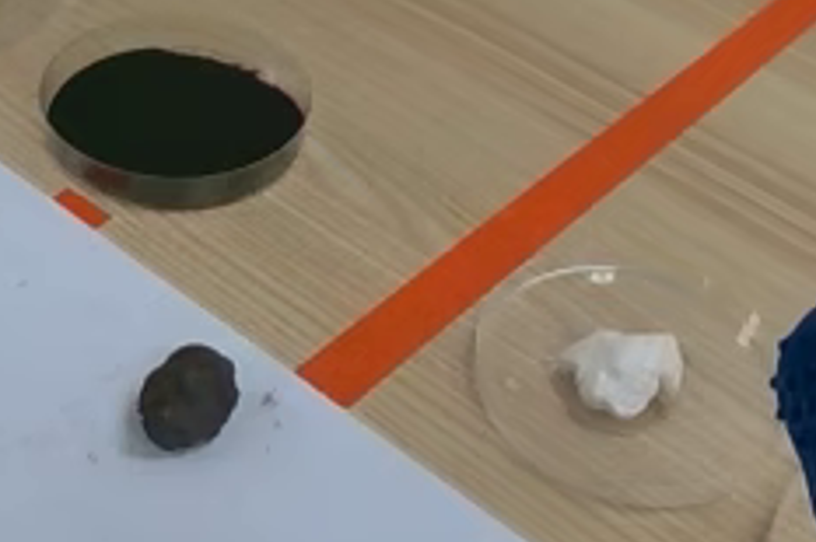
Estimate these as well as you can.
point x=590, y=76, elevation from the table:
0.000m
